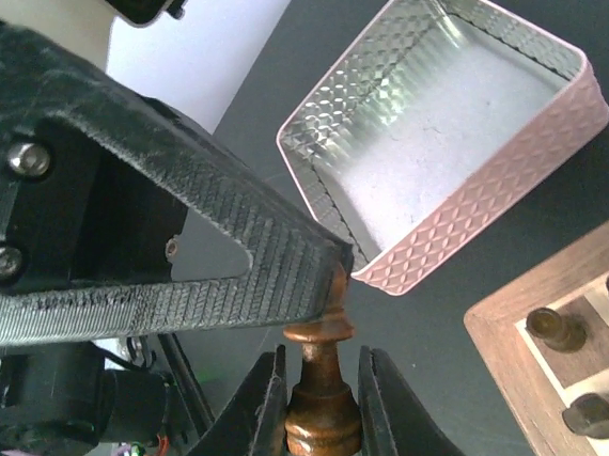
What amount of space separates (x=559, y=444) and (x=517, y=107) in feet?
0.639

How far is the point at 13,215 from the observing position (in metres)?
0.083

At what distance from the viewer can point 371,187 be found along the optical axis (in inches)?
13.00

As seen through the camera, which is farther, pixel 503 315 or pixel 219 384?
pixel 219 384

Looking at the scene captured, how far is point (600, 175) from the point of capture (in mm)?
219

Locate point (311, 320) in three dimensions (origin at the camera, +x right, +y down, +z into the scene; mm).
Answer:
(1, 18, 80)

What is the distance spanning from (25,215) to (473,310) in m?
0.203

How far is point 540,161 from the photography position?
0.739 ft

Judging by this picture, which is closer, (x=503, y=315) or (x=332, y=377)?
(x=332, y=377)

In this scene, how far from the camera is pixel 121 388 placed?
0.364 meters

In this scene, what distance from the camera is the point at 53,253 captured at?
90 millimetres

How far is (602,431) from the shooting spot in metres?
0.147

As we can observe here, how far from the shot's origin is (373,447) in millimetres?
65

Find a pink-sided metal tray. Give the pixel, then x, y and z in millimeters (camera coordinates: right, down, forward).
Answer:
[453, 152], at (103, -53, 288)

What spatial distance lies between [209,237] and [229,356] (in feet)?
0.493

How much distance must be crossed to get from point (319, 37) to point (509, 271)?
0.347 metres

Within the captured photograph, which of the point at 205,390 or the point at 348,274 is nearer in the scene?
the point at 348,274

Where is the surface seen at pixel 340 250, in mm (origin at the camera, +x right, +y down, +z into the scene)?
(7, 4, 82)
